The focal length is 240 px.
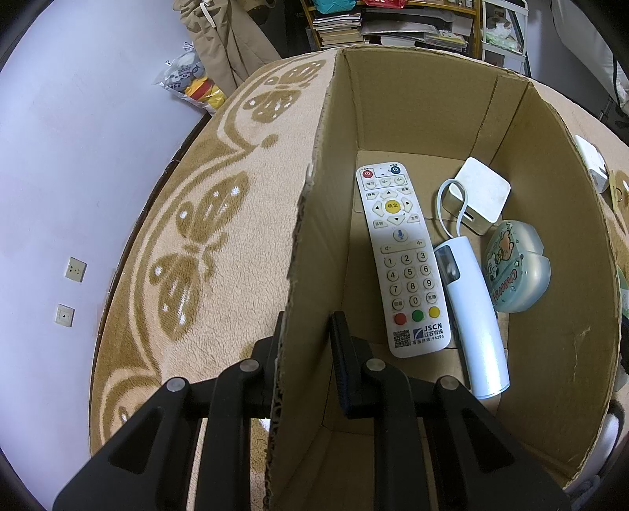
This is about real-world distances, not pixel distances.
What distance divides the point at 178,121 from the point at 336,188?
1165 millimetres

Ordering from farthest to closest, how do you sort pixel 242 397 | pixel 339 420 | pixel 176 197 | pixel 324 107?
1. pixel 176 197
2. pixel 339 420
3. pixel 324 107
4. pixel 242 397

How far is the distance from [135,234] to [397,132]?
1.09m

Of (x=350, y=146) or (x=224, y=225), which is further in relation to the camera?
(x=224, y=225)

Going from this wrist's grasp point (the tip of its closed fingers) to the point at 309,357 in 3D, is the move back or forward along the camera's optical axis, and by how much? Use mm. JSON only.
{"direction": "back", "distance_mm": 41}

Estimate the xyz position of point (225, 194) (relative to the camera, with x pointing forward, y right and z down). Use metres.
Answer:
(0.256, -0.097, -0.070)

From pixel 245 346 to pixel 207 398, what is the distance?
124mm

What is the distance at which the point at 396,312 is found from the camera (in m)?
0.14

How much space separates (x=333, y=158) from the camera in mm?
105

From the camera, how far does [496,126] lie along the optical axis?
0.433 ft

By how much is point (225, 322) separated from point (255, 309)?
3.2 centimetres

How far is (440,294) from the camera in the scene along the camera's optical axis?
139 mm

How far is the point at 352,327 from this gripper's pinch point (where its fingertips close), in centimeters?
4.5

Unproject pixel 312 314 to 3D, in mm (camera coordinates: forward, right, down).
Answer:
(91, 1, 22)

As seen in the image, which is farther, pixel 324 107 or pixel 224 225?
pixel 224 225

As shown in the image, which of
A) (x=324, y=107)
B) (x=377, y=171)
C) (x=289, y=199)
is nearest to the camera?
(x=324, y=107)

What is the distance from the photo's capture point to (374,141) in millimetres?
195

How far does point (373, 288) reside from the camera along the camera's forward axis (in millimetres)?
167

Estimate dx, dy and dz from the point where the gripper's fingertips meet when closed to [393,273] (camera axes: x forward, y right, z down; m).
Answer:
(0.020, 0.053, -0.024)

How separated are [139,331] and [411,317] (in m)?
0.29

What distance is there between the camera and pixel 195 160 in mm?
315

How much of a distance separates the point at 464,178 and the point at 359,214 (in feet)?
0.30

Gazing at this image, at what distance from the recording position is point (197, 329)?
20.2cm

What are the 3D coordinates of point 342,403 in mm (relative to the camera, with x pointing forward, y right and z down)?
(67, 10, 47)

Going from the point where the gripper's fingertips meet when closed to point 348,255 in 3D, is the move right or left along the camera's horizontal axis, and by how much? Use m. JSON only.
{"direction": "right", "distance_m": 0.028}

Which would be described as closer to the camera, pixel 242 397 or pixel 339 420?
pixel 242 397

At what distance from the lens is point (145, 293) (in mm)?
247
